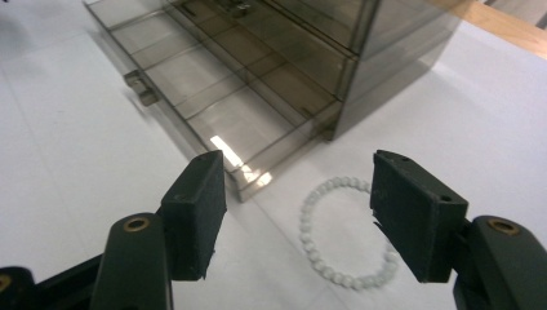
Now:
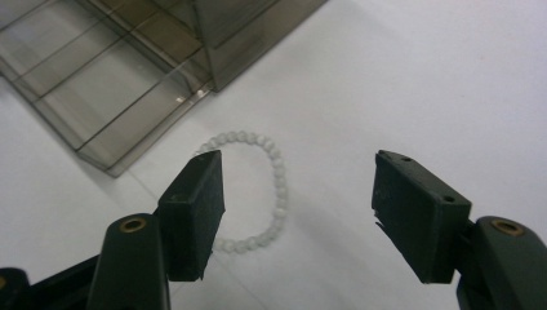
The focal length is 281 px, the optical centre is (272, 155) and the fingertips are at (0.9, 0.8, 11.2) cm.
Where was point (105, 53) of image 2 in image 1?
[233, 95]
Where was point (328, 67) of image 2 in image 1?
[426, 133]
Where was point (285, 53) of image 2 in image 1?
[388, 116]
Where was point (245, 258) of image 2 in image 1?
[361, 296]
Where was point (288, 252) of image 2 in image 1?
[401, 296]
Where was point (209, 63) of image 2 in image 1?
[338, 117]
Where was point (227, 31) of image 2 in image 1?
[360, 93]
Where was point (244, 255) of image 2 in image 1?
[360, 292]
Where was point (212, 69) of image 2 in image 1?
[337, 122]
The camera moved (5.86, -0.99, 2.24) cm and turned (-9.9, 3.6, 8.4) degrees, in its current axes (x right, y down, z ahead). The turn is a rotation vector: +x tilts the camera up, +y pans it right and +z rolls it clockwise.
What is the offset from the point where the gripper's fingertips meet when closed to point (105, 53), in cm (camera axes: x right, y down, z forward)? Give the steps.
Match in image 1: (233, 95)
Lens distortion: small
With the camera's turn undone = (233, 95) rotated by (9.9, -3.6, -8.4) degrees = (200, 49)
Parallax in x = 200 - 105 = 95 px
Pixels from centre = 200 - 272 = -72 px
Depth = (focal length * move right - pixels from centre * move ahead) / parallax = (281 * 5.86 - (-72) * 2.24) / 95 = (1646.66 - (-161.28)) / 95 = 1807.94 / 95 = 19.0 cm
Right of the camera: about -11.4 cm
Down from the camera: about -7.0 cm
From the fingertips = (right, down, depth) - fingertips = (-11.4, -7.0, 19.0) - (0.9, 0.8, 11.2) = (-12.3, -7.8, 7.8) cm
Is that point where the fingertips would close? no
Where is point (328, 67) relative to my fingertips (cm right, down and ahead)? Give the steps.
Match in image 1: (426, 133)
Lens distortion: small
With the camera's turn undone = (426, 133) rotated by (9.9, -3.6, -8.4) degrees = (400, 63)
Parallax in x = 400 - 328 = 72 px
Pixels from centre = 400 - 272 = 128 px
Depth = (focal length * move right - pixels from centre * move ahead) / parallax = (281 * 5.86 - 128 * 2.24) / 72 = (1646.66 - 286.72) / 72 = 1359.94 / 72 = 18.9 cm
Right of the camera = (x - centre x) * depth / focal length = (328 - 272) * 18.9 / 281 = 3.8 cm
Down from the camera = (y - centre y) * depth / focal length = (67 - 155) * 18.9 / 281 = -5.9 cm
From the fingertips = (right, down, depth) - fingertips = (3.8, -5.9, 18.9) - (0.9, 0.8, 11.2) = (2.9, -6.7, 7.7) cm
Is that point where the fingertips would close? no
